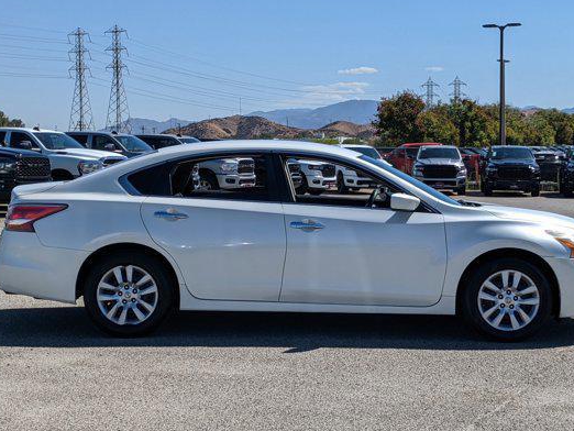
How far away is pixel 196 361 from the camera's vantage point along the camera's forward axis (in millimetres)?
6778

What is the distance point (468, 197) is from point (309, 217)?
81.9ft

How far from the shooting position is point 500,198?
30457mm

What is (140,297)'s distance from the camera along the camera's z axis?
7.41 metres

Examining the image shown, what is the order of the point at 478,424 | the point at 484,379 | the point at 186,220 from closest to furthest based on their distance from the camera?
1. the point at 478,424
2. the point at 484,379
3. the point at 186,220

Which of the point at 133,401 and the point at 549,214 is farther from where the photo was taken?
the point at 549,214

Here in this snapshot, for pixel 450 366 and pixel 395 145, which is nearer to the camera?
pixel 450 366

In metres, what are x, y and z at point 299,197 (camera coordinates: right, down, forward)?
(0.10, -0.15, 7.57)

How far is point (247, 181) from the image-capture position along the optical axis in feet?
25.1

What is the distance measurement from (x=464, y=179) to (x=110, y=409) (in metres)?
26.4

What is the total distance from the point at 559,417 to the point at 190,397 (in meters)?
2.26

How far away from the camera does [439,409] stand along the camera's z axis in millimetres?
5529

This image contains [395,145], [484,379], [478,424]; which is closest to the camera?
[478,424]

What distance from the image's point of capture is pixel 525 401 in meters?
5.70

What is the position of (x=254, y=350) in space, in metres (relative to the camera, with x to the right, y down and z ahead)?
(-0.25, 1.05, 7.13)

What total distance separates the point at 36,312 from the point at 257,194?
270cm

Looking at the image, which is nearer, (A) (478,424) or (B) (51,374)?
(A) (478,424)

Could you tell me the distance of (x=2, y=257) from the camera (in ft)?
25.0

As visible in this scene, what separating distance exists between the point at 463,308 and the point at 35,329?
12.1ft

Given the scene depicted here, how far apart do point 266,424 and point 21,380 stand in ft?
6.40

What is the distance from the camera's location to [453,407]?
5578mm

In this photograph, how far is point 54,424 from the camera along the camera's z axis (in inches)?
207

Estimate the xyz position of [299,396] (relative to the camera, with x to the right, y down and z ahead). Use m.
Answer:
(0.08, 1.15, 5.83)
